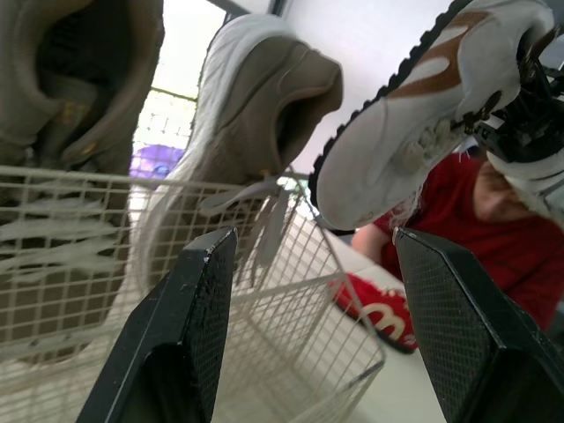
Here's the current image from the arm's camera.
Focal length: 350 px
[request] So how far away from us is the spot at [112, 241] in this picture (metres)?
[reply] I'd estimate 0.218 m.
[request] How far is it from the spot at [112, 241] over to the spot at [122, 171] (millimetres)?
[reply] Estimated: 46 mm.
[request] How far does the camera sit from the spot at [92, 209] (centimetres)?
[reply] I'd say 19.4 cm.
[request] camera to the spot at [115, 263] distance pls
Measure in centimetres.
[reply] It's roughly 22.6 cm from the lens.
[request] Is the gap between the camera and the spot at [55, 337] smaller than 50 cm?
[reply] Yes
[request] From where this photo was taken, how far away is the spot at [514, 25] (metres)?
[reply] The camera is 0.187 m from the spot at [514, 25].
